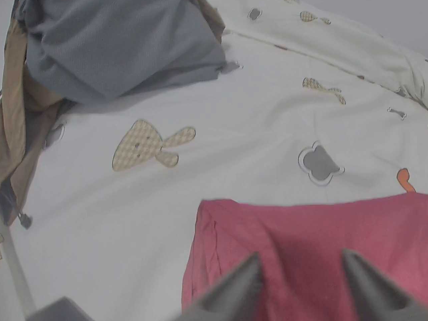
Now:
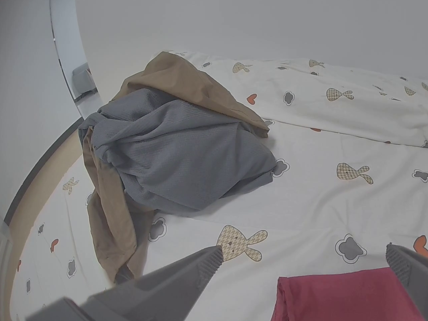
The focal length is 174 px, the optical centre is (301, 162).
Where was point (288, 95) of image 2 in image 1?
[254, 12]
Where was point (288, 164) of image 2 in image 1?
[242, 65]
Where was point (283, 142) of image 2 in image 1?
[239, 48]
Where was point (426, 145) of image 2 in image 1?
[400, 91]
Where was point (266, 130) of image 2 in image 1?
[220, 25]
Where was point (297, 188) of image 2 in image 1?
[250, 88]
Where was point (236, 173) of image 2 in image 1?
[168, 50]
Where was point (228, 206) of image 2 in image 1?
[148, 99]
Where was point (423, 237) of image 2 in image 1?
[406, 170]
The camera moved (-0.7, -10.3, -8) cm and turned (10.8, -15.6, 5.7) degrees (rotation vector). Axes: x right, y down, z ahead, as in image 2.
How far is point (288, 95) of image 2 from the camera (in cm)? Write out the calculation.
Same point in image 1: (254, 12)
Lens distortion: too large to triangulate
Depth by eye ≈ 54.4 cm
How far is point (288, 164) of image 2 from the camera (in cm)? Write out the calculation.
Same point in image 1: (242, 65)
Lens distortion: too large to triangulate
Depth by eye ≈ 38.0 cm
